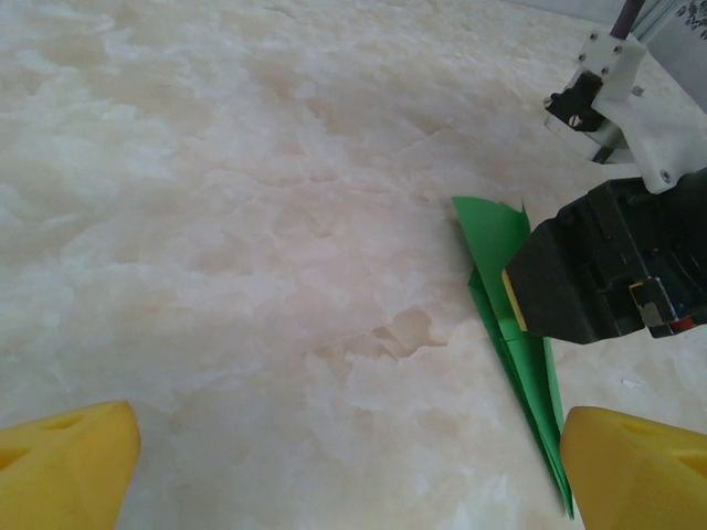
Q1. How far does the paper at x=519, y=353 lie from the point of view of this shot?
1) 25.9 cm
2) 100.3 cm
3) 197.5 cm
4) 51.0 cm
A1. 1

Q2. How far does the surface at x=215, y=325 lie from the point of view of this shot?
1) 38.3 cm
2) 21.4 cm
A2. 2

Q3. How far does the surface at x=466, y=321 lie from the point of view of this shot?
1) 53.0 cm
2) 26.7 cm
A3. 2

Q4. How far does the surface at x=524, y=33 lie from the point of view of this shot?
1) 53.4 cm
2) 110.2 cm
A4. 1

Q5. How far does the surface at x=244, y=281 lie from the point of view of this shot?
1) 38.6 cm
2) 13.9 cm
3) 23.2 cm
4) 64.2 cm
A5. 3

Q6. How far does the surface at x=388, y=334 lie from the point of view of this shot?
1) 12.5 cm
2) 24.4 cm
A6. 2

